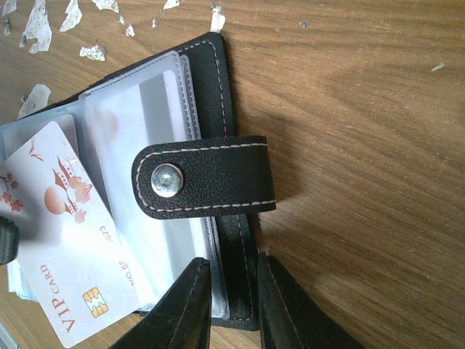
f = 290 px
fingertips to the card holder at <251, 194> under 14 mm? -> no
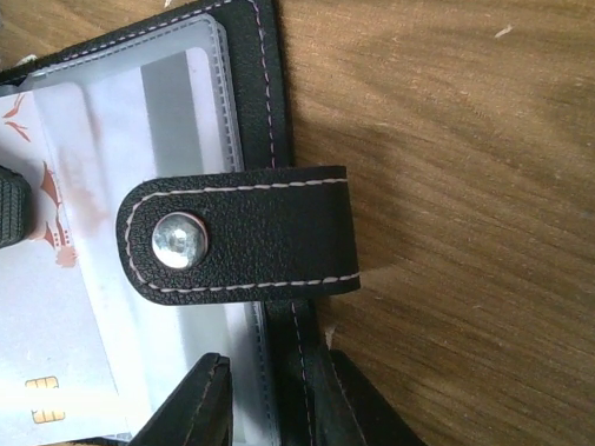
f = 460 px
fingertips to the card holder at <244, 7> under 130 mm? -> yes
